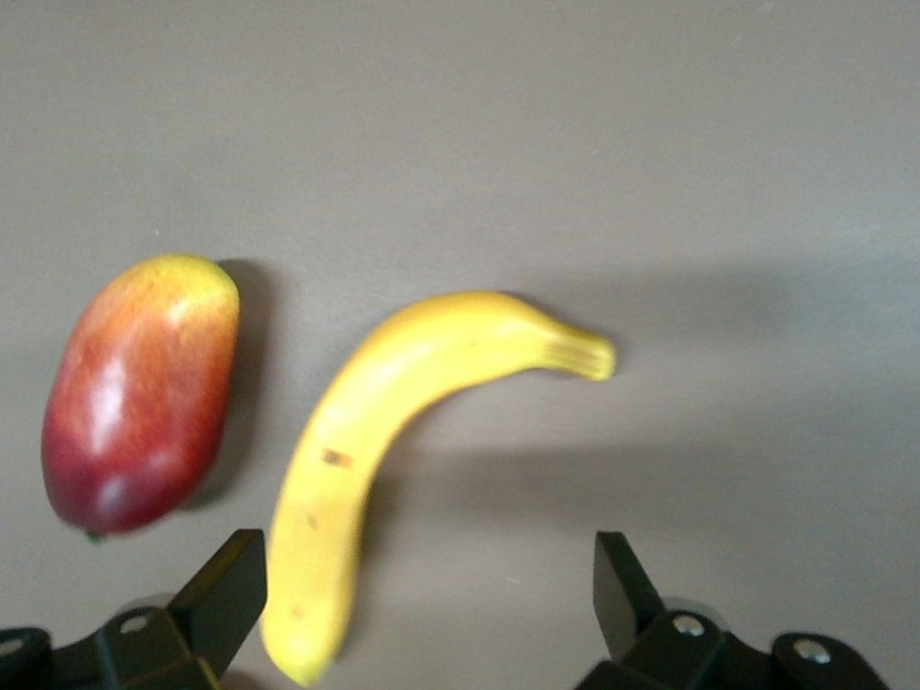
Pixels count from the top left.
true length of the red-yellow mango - 11 centimetres
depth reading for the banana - 21 centimetres
